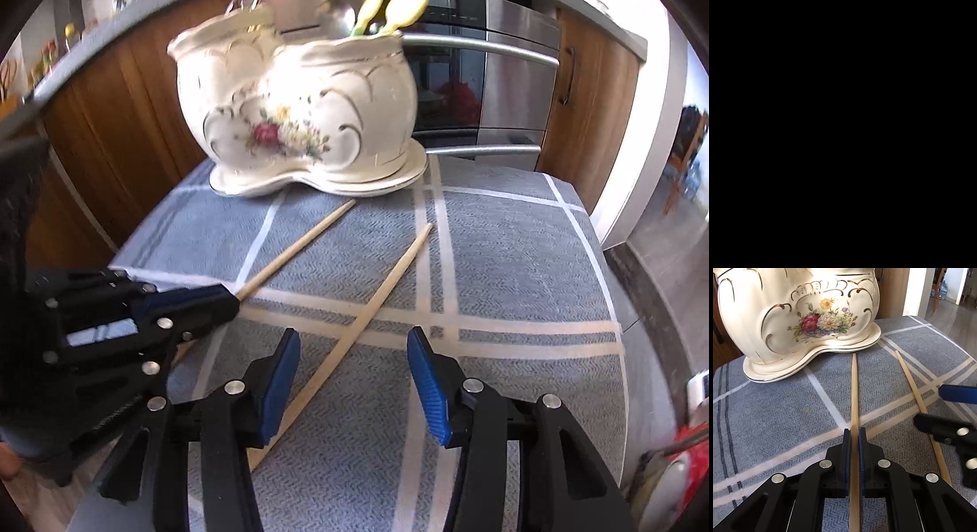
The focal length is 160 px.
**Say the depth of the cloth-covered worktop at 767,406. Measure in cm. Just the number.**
15.3

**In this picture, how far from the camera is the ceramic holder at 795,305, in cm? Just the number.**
10.6

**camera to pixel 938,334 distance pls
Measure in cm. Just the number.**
23.5

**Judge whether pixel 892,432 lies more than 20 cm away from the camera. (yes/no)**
no

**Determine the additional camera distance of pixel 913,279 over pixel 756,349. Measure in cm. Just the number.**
58.3

